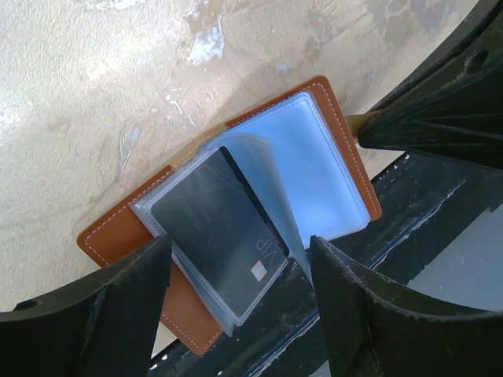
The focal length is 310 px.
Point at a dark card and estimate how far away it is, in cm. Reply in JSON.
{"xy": [212, 214], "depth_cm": 16.3}
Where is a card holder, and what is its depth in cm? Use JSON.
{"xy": [118, 233], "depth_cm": 14.6}
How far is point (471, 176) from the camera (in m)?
0.281
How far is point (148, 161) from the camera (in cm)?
16.6
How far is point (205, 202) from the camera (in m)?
0.160
